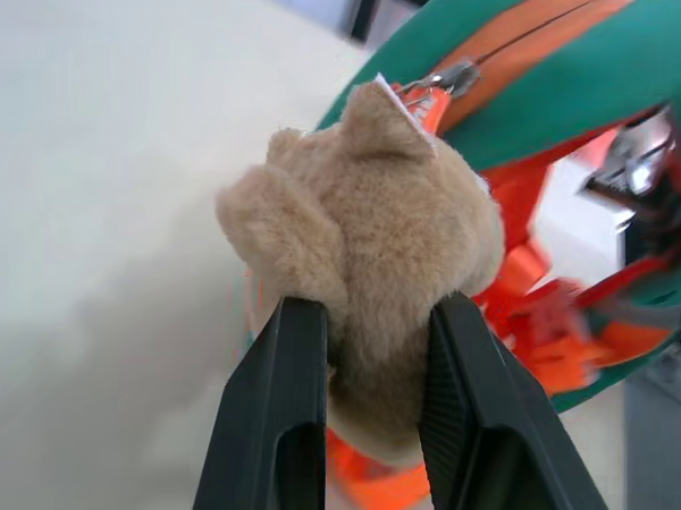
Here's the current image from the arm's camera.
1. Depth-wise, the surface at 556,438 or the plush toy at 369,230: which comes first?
The surface at 556,438.
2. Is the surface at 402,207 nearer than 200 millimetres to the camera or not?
Yep.
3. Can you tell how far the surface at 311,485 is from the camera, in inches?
Around 2.5 inches.
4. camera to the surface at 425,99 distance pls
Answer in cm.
Around 12.4 centimetres.
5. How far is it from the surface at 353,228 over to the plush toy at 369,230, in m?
Around 0.003 metres.
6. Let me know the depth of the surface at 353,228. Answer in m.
Around 0.084 metres.
